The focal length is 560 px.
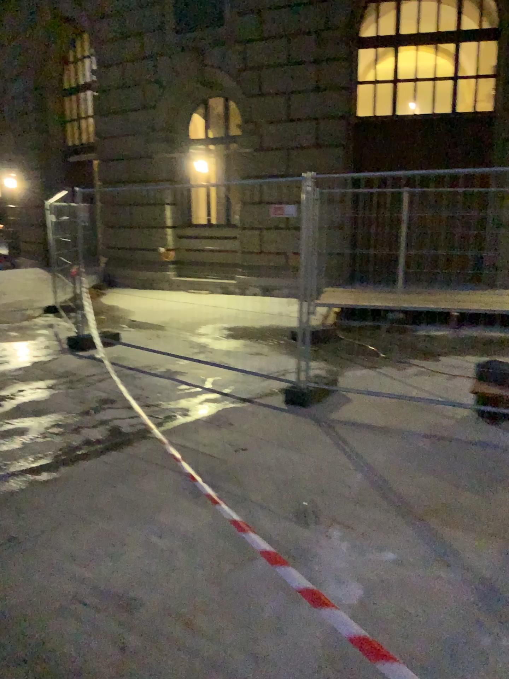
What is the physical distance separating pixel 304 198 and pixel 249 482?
241cm

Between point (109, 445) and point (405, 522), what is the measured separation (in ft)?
6.84

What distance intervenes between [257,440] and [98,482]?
1215 millimetres

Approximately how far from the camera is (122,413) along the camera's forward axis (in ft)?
15.2

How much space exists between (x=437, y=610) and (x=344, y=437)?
1923 millimetres

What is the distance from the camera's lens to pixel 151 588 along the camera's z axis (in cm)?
239

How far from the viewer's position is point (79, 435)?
4.16 meters

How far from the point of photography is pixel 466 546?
2.76 meters

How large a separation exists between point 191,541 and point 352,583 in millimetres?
812

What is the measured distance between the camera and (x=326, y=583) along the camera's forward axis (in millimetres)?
2436

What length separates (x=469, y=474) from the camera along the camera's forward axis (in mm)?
3551

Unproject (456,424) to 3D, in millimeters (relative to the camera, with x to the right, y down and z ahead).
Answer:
(1577, 719, 4391)

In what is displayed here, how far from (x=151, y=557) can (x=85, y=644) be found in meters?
0.58

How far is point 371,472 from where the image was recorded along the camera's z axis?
3588 millimetres

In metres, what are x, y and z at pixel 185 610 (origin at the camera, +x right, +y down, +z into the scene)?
(-0.27, 1.12, 2.26)

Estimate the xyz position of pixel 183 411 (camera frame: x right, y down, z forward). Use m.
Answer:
(-0.60, 0.67, 4.77)

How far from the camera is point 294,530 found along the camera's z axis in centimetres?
288

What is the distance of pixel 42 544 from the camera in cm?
274
